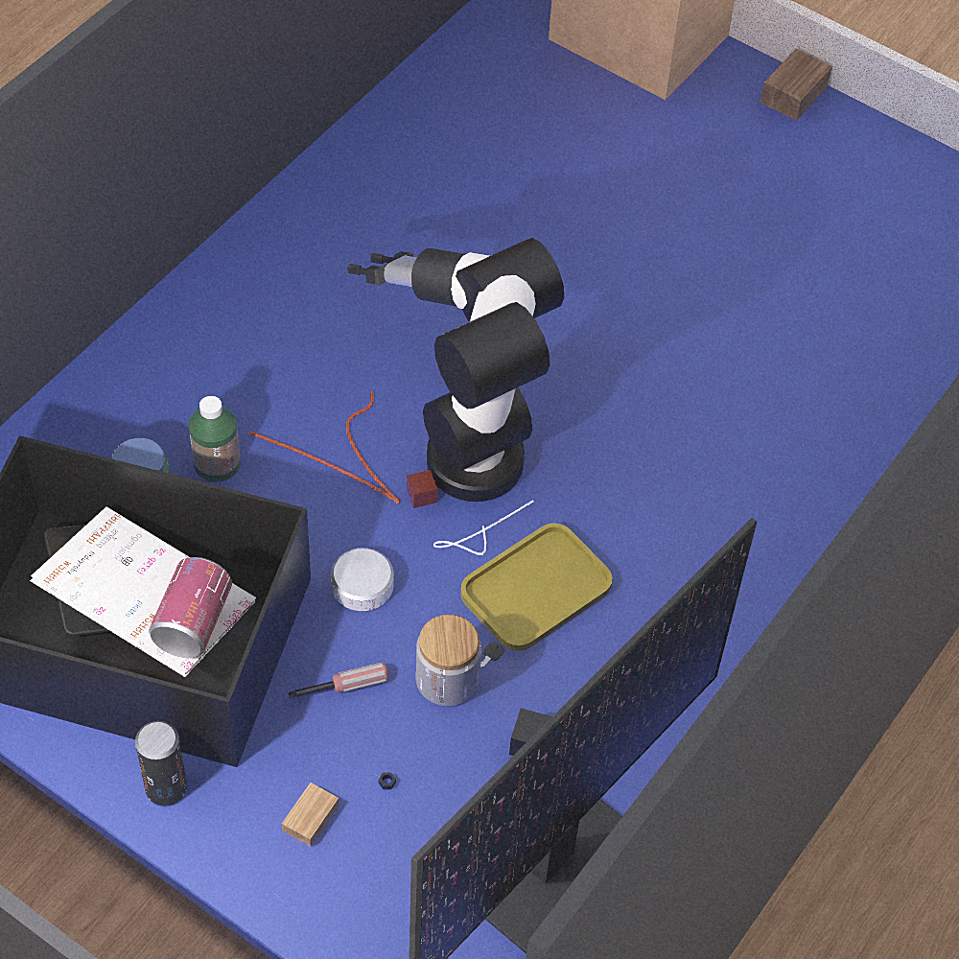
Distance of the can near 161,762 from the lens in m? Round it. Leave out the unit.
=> 2.5
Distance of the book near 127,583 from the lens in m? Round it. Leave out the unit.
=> 2.7
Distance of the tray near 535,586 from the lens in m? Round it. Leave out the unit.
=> 2.8
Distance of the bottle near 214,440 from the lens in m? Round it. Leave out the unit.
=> 2.8
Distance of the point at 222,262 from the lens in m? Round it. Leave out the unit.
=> 3.1
